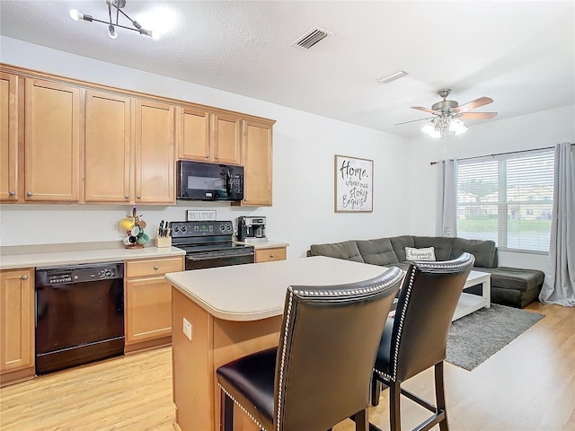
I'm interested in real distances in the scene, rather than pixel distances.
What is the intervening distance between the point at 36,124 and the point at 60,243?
1.03m

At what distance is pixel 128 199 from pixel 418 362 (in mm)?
2625

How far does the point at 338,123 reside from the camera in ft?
16.3

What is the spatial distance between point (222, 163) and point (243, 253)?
3.27 ft

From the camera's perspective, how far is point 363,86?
3.53 metres

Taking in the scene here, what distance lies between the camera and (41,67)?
107 inches

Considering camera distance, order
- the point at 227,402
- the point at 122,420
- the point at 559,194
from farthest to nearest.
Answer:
the point at 559,194, the point at 122,420, the point at 227,402

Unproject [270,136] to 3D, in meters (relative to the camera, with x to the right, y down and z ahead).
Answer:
(-0.20, -0.96, 3.79)

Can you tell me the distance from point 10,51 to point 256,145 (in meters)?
2.26

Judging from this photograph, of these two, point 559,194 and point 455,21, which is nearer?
point 455,21

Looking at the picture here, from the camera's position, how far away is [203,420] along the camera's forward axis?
4.76ft

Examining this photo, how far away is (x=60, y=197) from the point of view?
2562mm

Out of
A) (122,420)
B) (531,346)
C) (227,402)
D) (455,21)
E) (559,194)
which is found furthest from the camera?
(559,194)

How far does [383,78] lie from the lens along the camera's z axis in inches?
130

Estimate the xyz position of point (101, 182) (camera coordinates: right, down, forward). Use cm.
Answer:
(-162, -29, 274)

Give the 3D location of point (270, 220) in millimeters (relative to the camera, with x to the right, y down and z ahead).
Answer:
(-220, 65, 4145)

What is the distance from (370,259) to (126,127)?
369 cm

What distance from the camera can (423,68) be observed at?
121 inches

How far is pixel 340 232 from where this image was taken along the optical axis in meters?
5.02

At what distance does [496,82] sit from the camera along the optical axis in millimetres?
3412

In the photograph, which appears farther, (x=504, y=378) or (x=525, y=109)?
(x=525, y=109)

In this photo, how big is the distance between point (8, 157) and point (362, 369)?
285 centimetres
